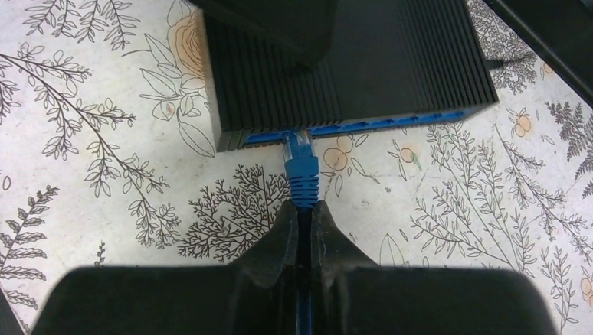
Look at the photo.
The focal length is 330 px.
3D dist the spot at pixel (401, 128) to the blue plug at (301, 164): 2.9 inches.
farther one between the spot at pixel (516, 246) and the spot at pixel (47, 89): The spot at pixel (516, 246).
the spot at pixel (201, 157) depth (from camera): 5.8 inches.
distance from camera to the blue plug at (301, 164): 5.3 inches.
